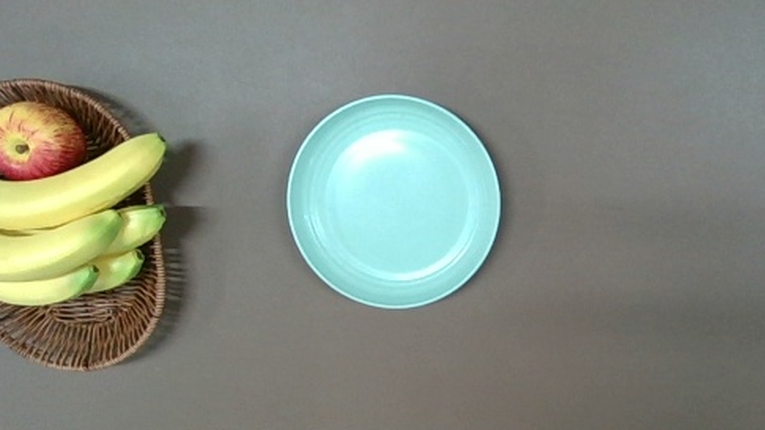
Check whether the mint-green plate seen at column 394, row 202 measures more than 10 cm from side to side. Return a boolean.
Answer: true
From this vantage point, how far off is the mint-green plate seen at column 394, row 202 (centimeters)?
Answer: I'd say 58.5 cm.
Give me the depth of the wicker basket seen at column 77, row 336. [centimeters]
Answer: Approximately 61.8 cm.
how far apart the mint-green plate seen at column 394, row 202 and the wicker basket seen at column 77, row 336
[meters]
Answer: 0.354 m or so.
